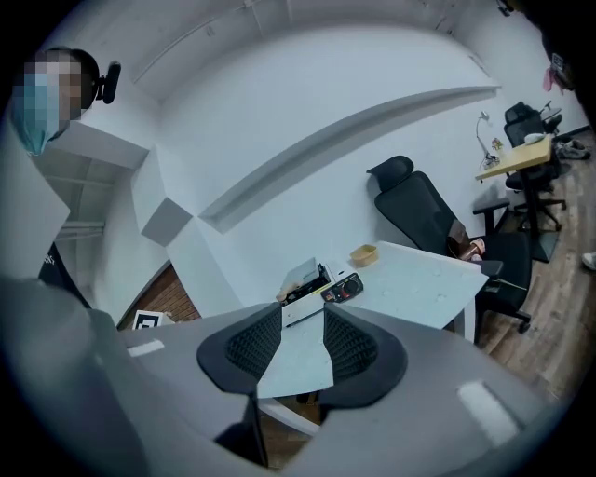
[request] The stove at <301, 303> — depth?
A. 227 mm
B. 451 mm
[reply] B
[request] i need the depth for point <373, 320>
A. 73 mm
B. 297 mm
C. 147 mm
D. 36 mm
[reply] A
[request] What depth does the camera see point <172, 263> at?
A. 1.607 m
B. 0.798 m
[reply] B
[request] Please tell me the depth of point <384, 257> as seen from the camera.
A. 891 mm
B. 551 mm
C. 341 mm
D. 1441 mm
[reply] B
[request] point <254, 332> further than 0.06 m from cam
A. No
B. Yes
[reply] B
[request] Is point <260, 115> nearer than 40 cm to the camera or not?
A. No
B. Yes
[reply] A
